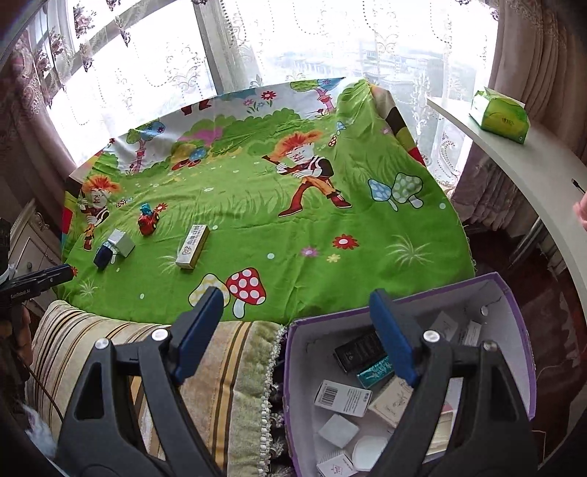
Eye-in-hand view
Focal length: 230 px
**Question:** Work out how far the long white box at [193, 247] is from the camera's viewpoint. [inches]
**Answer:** Looks like 13 in.

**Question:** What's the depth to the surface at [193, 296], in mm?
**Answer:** Roughly 283 mm from the viewpoint.

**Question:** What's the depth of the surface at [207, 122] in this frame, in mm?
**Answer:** I'd say 576 mm.

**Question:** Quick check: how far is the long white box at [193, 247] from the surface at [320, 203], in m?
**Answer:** Estimated: 0.22 m.

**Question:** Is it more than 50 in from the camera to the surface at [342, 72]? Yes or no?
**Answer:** No.

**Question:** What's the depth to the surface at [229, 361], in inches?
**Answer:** About 7 in.

